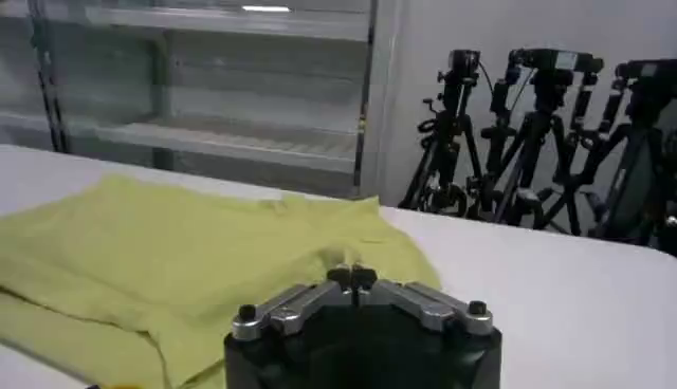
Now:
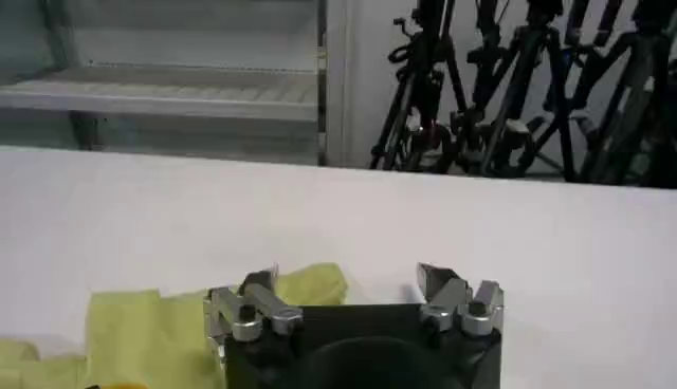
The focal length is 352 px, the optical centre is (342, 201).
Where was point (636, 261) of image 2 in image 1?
[551, 275]
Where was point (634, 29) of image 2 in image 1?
[629, 121]
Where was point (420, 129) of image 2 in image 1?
[438, 188]
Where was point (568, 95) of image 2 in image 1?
[574, 172]
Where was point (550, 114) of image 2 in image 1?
[559, 187]
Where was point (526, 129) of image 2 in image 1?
[535, 197]
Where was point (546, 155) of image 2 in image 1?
[557, 223]
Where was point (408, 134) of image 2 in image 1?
[429, 192]
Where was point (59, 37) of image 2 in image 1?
[159, 92]
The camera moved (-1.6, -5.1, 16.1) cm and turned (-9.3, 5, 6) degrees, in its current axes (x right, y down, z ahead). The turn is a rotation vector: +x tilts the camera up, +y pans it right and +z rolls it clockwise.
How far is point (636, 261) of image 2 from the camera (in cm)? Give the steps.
Match in image 1: (551, 275)
Lens distortion: small
Without the rotation = (551, 275) rotated by (9.3, -5, -6) degrees = (512, 196)
Parallax in x = 512 - 636 = -124 px
Pixels from centre = 512 - 342 = 170 px
Depth = (focal length * move right - pixels from centre * move ahead) / parallax = (352 * (-1.6) - 170 * 16.1) / (-124) = (-563.2 - 2737) / (-124) = -3300.2 / (-124) = 26.6 cm
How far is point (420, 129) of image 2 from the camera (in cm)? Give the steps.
Match in image 1: (438, 188)
Lens distortion: small
Without the rotation = (438, 188) rotated by (9.3, -5, -6) degrees = (402, 122)
Parallax in x = 402 - 420 = -18 px
Pixels from centre = 402 - 342 = 60 px
Depth = (focal length * move right - pixels from centre * move ahead) / parallax = (352 * (-1.6) - 60 * 16.1) / (-18) = (-563.2 - 966) / (-18) = -1529.2 / (-18) = 85.0 cm
